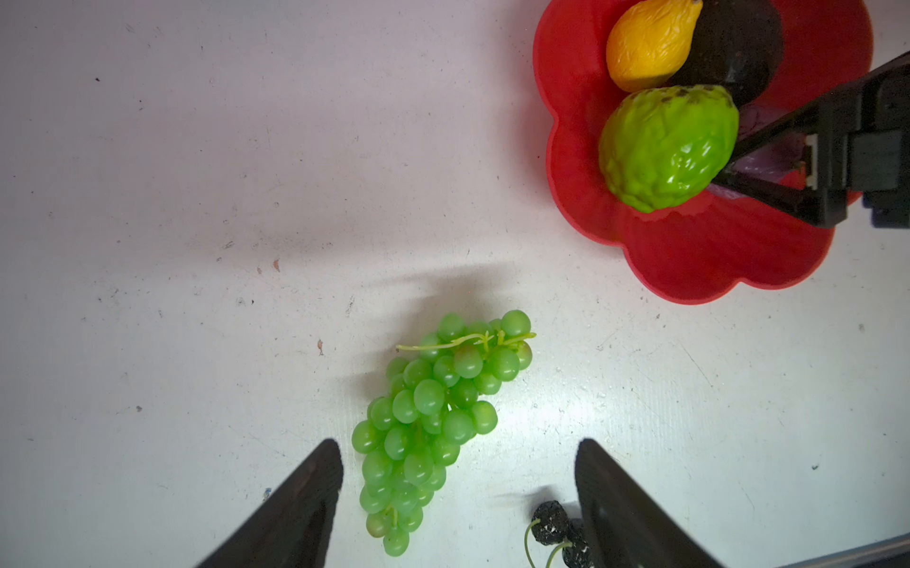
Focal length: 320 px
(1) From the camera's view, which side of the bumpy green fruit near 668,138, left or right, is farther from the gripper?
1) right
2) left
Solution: 1
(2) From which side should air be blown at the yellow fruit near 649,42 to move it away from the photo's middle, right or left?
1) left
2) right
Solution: 1
